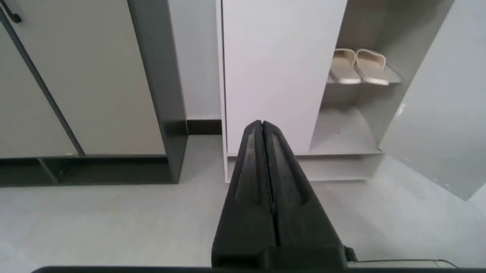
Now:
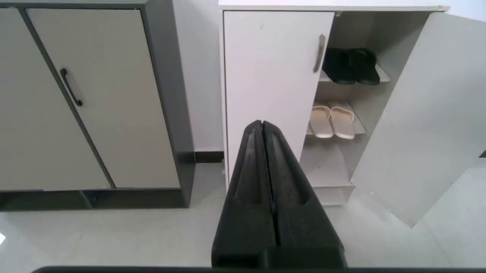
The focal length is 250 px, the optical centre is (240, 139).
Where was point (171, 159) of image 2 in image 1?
[153, 113]
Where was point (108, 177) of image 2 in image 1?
[74, 141]
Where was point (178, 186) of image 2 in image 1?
[164, 153]
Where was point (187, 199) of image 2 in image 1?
[175, 173]
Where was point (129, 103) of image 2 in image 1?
[89, 22]
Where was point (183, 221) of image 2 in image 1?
[171, 199]
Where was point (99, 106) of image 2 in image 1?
[49, 27]
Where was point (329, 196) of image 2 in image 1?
[352, 167]
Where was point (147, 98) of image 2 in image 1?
[114, 14]
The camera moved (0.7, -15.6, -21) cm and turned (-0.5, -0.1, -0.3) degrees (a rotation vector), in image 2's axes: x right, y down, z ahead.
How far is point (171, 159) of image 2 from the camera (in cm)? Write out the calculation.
In image 1: (153, 113)
Lens distortion: small
Without the rotation = (153, 113) rotated by (0.5, 0.1, 0.3) degrees = (154, 110)
Disparity in y = 110 - 159 = -49 px
Pixels from centre = 110 - 139 = -29 px
Depth = (focal length * move down - pixels from centre * move ahead) / disparity = (250 * (-15.6) - (-29) * (-21)) / (-49) = (-3900 - 609) / (-49) = -4509 / (-49) = 92.0 cm
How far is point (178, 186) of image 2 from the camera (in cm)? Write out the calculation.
In image 1: (164, 153)
Lens distortion: small
Without the rotation = (164, 153) rotated by (0.5, 0.1, 0.3) degrees = (164, 150)
Disparity in y = 150 - 186 = -36 px
Pixels from centre = 150 - 139 = 11 px
Depth = (focal length * move down - pixels from centre * move ahead) / disparity = (250 * (-15.6) - 11 * (-21)) / (-36) = (-3900 - (-231)) / (-36) = -3669 / (-36) = 101.9 cm
